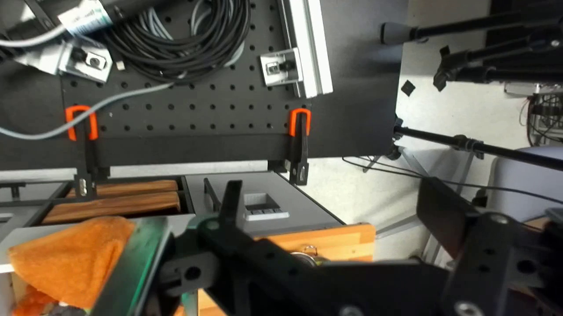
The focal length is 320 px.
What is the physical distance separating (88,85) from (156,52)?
103mm

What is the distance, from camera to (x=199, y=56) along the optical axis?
1.345 feet

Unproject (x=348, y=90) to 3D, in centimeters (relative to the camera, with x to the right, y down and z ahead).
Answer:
(11.3, -11.5, 54.1)

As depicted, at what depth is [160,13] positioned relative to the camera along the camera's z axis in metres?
0.41

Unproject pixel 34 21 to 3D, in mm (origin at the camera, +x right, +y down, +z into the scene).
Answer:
(-244, -135, 319)

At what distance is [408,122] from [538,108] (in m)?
0.90

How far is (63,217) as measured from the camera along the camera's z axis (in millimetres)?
890

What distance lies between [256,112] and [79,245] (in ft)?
1.29

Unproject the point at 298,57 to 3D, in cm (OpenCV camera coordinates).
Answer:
(2.4, -13.9, 44.4)

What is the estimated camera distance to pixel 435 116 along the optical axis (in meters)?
1.75

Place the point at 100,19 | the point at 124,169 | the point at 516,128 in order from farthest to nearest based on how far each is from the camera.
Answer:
the point at 516,128 > the point at 124,169 > the point at 100,19

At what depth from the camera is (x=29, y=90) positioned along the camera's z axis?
397mm

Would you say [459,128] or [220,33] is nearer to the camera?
[220,33]

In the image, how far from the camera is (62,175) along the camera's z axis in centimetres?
104.2

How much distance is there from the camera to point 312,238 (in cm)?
67.9

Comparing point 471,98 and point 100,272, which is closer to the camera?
point 100,272

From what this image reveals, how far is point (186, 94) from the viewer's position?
0.45 meters

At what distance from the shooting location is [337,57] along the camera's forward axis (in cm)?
52.1

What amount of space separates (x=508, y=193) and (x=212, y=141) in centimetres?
103.0

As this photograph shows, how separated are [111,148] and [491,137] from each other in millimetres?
2107

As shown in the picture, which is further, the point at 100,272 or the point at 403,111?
the point at 403,111

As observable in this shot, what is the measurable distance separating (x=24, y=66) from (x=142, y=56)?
14.1 cm

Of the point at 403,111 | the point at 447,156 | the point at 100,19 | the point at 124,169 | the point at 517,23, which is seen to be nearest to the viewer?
the point at 100,19
